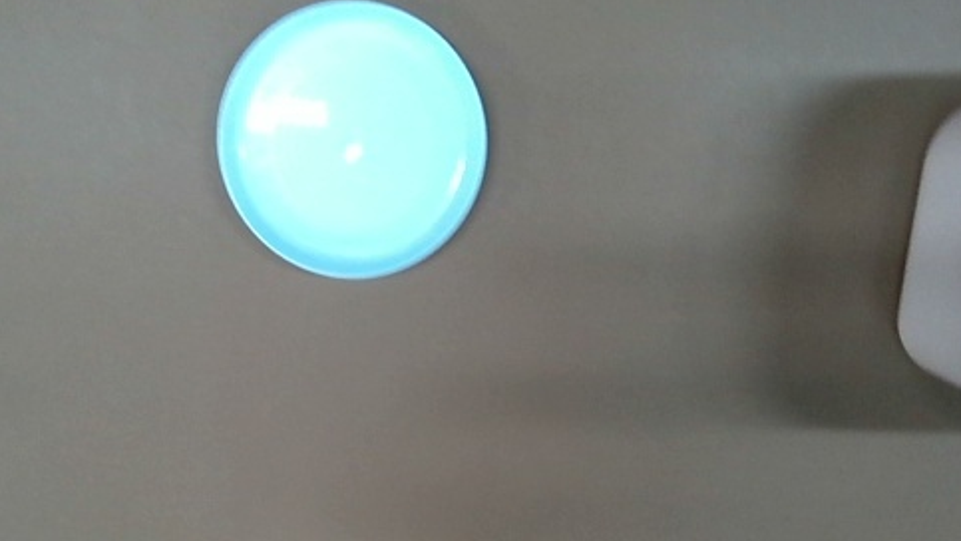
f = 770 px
Depth to the light blue plate at pixel (353,136), please. [cm] A rough figure will do.
54 cm.

Planning a pinch grasp on the light blue plate at pixel (353,136): how wide is it, in cm? A rough figure will do.
19 cm.

